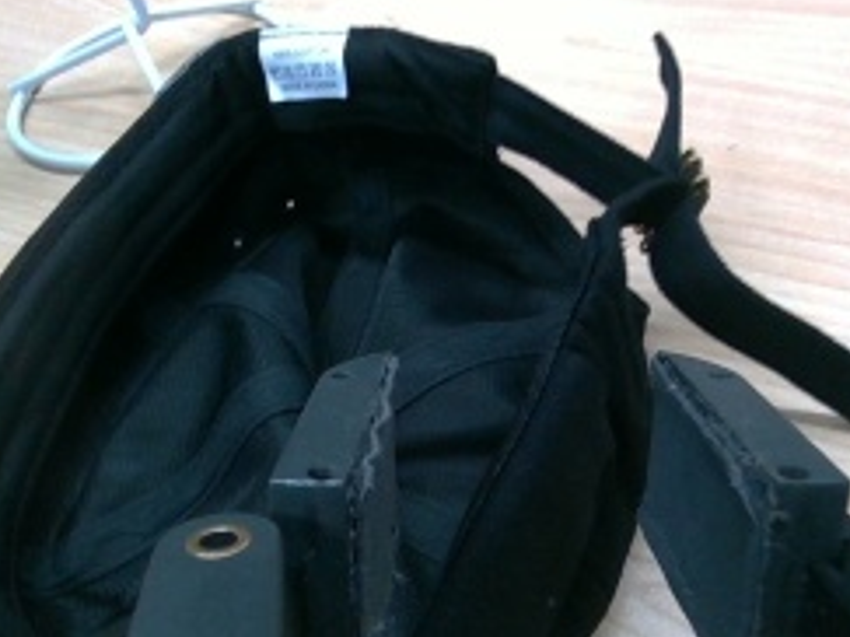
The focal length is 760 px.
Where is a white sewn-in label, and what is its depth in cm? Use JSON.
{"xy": [306, 71], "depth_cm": 21.1}
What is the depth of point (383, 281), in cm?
22.7
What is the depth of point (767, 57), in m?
0.292
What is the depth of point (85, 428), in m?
0.209
